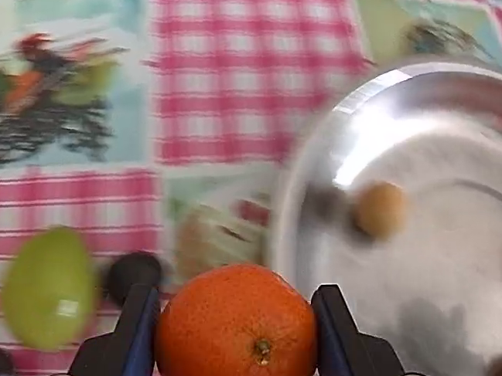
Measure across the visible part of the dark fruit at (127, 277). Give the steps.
True size: about 2.6 cm
Endpoints: (104, 290), (159, 260)
Apparent size = sqrt((159 - 104)^2 + (290 - 260)^2) = 63 px
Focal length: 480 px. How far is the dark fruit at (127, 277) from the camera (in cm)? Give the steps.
Depth = focal length * true size / apparent size = 480 * 2.6 / 63 = 19.8 cm
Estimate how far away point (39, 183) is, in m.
0.217
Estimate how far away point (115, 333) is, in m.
0.097
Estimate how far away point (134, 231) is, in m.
0.213
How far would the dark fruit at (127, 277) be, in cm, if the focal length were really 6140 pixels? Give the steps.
Depth = focal length * true size / apparent size = 6140 * 2.6 / 63 = 253.4 cm
